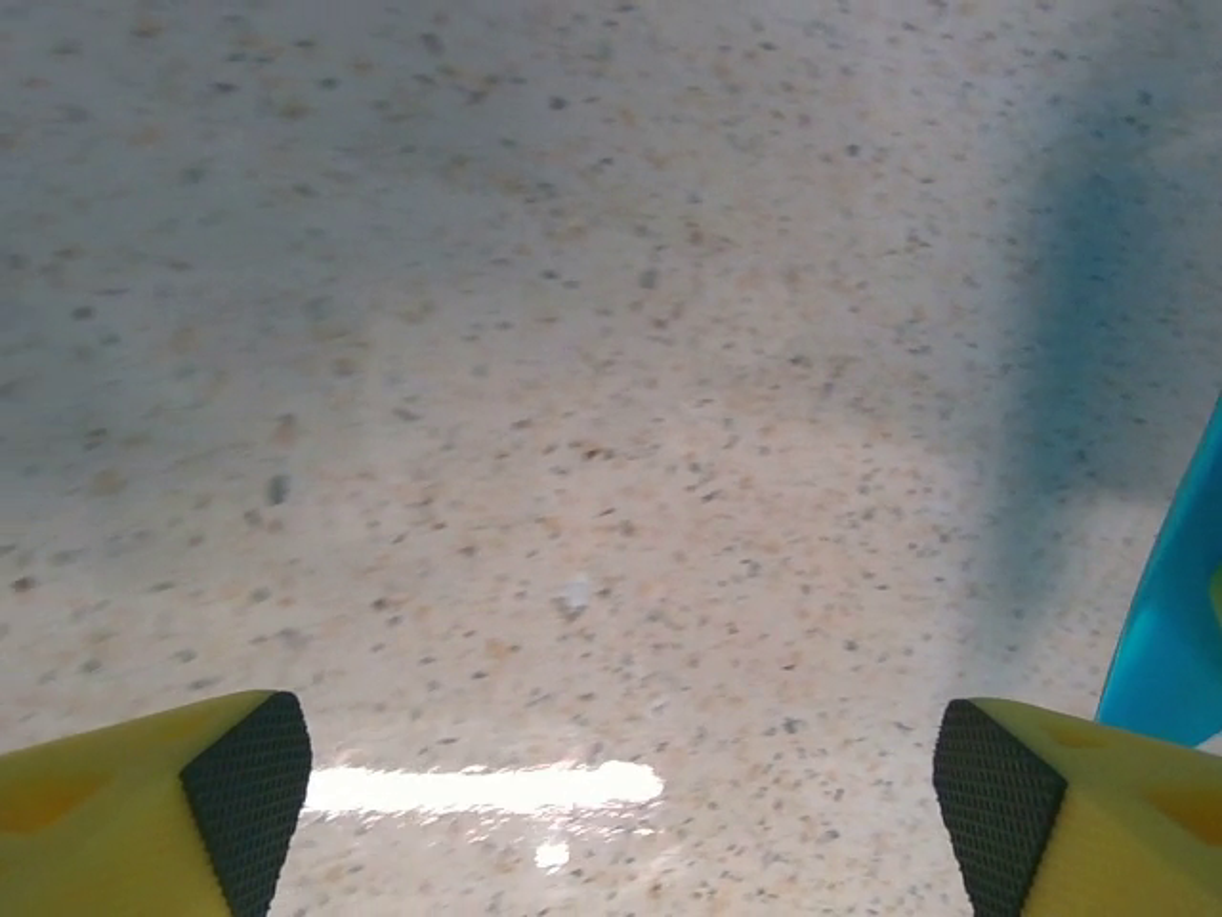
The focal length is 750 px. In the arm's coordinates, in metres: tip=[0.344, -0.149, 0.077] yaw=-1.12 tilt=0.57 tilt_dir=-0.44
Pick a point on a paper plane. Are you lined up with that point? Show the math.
Paper plane: pixel (1175, 631)
Where the gripper would land: (479, 588)
Error right in the picture ≈ 0.144 m
Error up in the picture ≈ -0.015 m
Picture right, in the arm's axes = (cos(yaw), sin(yaw)) = (cos(-1.12), sin(-1.12)) = (0.436, -0.900)
Picture up, in the arm's axes = (-sin(yaw), cos(yaw)) = (0.900, 0.436)
Move = error right × picture right + error up × picture up = 0.144 × (0.436, -0.900) + (-0.015) × (0.900, 0.436) = (0.049, -0.136) m
Goal = tip + move = (0.344, -0.149) + (0.049, -0.136) = (0.393, -0.285) m
Distance to move = √(0.049² + (-0.136)²) = 0.145 m
Lined up (within 0.02 m)? 0.145 ≥ 0.02, so no
